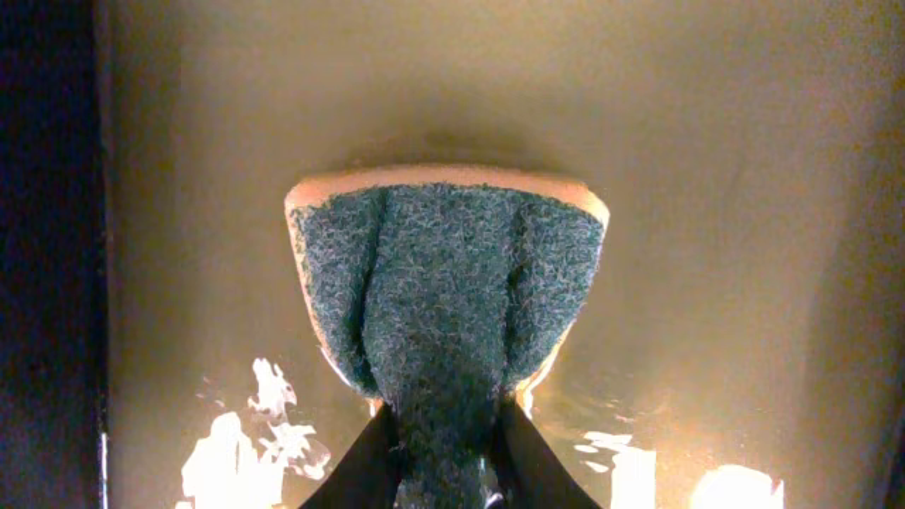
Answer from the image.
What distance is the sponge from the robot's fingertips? approx 3.8 centimetres
